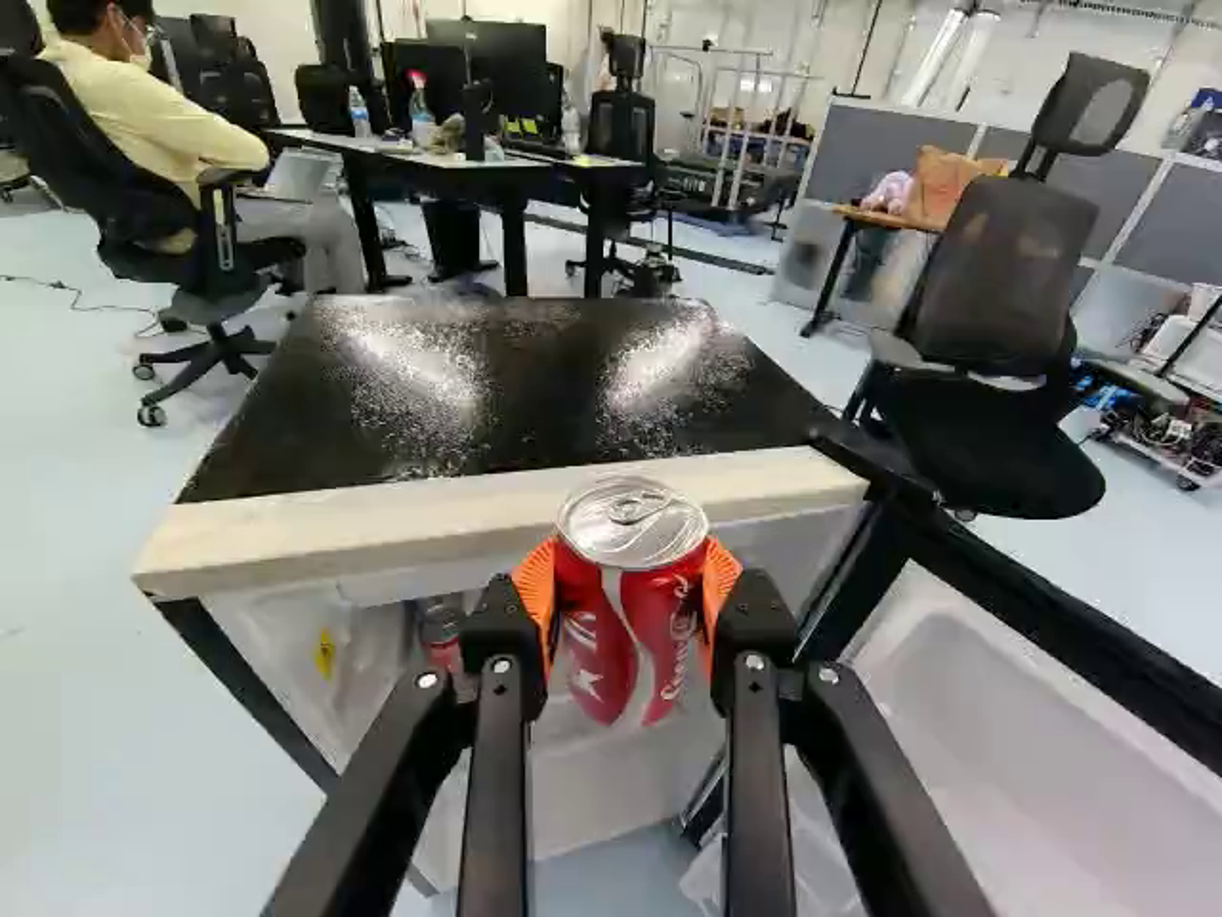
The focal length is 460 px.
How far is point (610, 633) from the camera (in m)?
0.173
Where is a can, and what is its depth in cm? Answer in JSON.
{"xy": [634, 535], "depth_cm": 17.0}
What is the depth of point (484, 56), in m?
1.778
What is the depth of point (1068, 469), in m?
1.069
